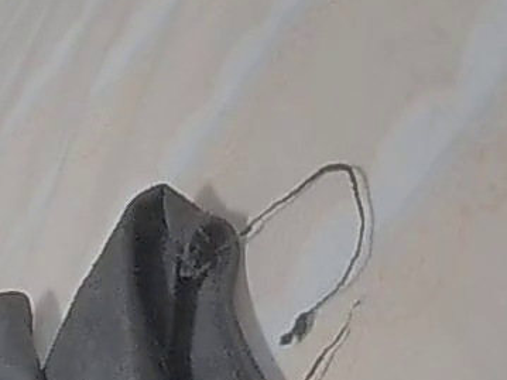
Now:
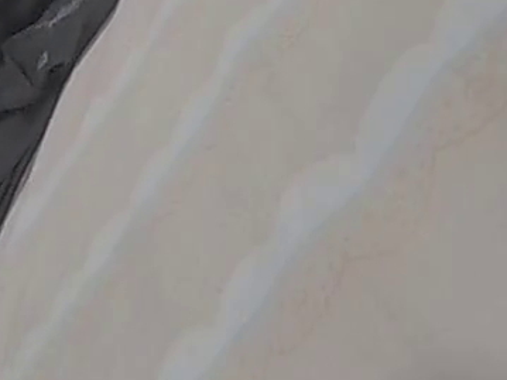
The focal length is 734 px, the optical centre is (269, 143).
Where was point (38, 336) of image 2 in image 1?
out of view
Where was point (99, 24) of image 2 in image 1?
out of view
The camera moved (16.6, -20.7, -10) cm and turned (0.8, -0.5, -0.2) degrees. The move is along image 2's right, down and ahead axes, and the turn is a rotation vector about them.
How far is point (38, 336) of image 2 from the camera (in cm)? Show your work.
In image 1: out of view, so can't triangulate
Depth ≈ 26.7 cm
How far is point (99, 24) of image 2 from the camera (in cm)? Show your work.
In image 1: out of view, so can't triangulate
Depth ≈ 35.5 cm
